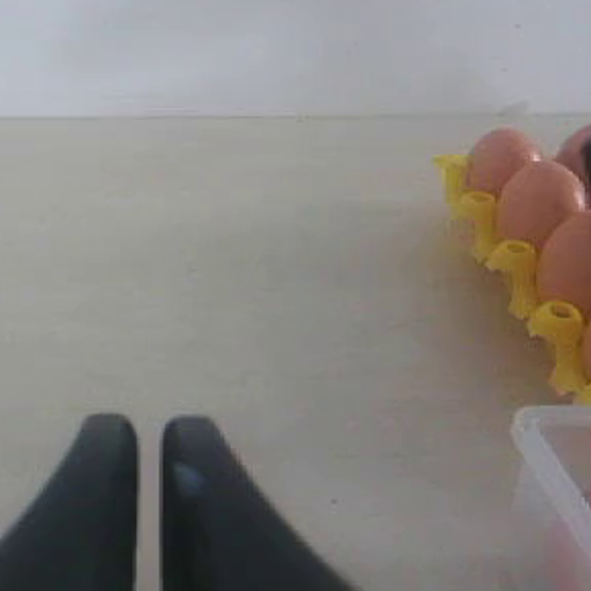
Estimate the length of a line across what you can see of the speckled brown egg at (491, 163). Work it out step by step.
Actual size: about 3.6 cm
Endpoints: (465, 186), (524, 136)
Size in the image = sqrt((524 - 465)^2 + (186 - 136)^2) = 77 px
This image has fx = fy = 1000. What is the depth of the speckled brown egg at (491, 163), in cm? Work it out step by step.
Depth = focal length * actual size / size in the image = 1000 * 3.6 / 77 = 46.8 cm
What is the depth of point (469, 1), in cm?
60.4
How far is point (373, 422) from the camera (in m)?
0.39
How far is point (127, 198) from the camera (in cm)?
53.5
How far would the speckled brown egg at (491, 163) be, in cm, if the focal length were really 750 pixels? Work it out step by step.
Depth = focal length * actual size / size in the image = 750 * 3.6 / 77 = 35.1 cm
